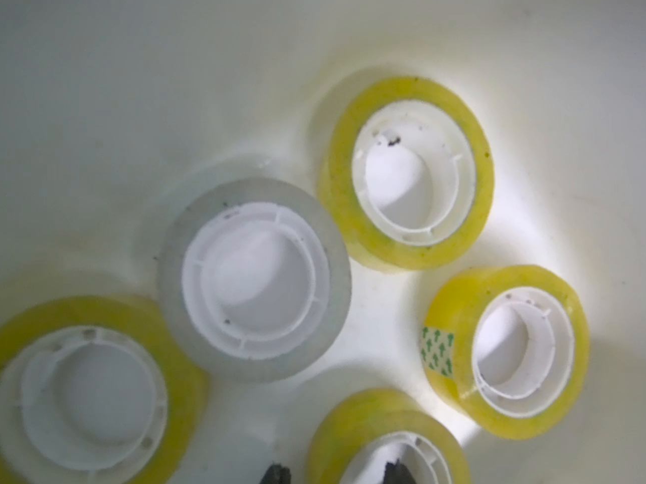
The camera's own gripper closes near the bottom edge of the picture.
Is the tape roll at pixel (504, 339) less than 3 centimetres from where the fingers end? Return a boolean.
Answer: false
